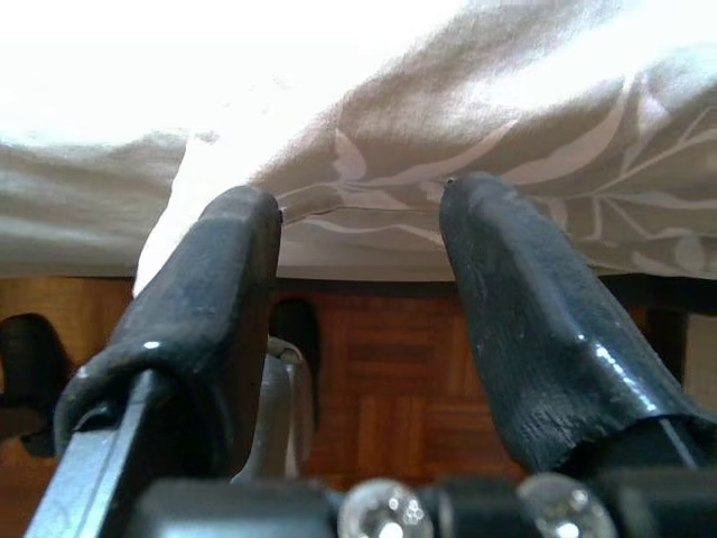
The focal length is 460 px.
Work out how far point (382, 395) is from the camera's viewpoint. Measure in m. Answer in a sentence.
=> The distance between the lens and point (382, 395) is 0.691 m.
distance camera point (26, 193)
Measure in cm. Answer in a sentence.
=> Seen from the camera, point (26, 193) lies at a depth of 21.8 cm.
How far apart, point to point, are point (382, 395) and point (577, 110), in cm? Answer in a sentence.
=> Measured in 3D, the distance from point (382, 395) to point (577, 110) is 61.5 cm.
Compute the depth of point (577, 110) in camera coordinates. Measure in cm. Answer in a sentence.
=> Along the camera's viewing axis, point (577, 110) is 12.6 cm out.
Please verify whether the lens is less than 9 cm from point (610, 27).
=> No
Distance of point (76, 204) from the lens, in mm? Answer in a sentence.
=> Relative to the camera, point (76, 204) sits at a depth of 228 mm.
